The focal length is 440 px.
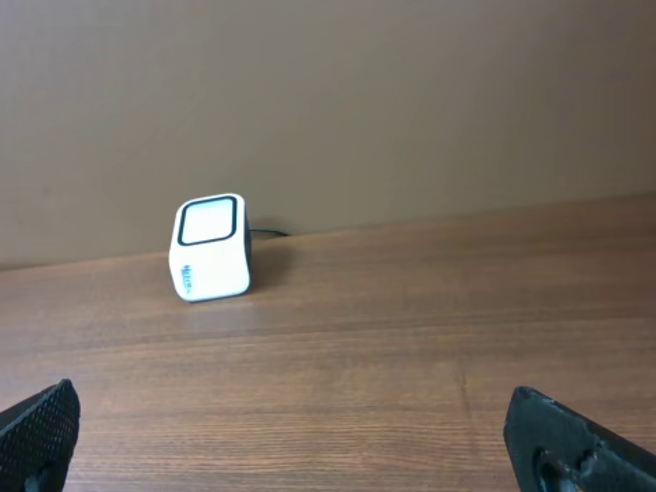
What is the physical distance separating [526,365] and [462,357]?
0.047m

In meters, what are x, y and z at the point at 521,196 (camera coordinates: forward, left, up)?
(0.613, -0.256, 0.067)

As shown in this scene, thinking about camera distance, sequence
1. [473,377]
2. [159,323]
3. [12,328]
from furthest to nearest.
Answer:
[12,328] > [159,323] > [473,377]

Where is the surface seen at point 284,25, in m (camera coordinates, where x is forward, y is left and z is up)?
(0.522, 0.052, 0.263)

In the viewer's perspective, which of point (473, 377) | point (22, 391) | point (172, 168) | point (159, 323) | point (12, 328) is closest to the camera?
point (473, 377)

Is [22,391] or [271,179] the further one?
[271,179]

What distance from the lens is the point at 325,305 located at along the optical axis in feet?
1.539

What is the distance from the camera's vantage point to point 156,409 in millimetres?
361

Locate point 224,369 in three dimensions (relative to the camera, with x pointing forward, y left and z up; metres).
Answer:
(0.398, 0.095, -0.113)

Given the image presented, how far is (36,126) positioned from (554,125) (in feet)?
2.251

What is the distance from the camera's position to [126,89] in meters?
0.559

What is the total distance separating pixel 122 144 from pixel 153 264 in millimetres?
175

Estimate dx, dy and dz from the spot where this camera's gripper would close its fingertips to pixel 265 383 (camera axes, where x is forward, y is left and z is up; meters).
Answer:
(0.280, 0.046, -0.082)

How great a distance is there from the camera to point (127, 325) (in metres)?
0.486

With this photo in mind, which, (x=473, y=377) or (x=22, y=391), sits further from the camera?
(x=22, y=391)

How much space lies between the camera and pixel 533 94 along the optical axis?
553 mm

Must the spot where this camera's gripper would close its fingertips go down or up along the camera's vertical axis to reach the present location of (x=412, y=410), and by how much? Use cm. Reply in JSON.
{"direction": "down", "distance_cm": 8.6}

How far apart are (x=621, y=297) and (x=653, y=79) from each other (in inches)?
11.55

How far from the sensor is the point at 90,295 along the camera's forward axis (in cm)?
56.5

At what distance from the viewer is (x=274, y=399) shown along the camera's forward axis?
1.170 feet

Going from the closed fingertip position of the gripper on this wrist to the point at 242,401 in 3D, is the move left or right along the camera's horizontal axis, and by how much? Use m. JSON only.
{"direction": "left", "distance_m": 0.063}

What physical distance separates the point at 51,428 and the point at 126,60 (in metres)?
0.574

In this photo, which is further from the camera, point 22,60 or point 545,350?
point 22,60

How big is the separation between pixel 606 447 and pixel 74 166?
692mm

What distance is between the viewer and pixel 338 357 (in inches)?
15.45

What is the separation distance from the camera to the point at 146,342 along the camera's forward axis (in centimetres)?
45.3

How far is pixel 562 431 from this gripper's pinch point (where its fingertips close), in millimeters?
51
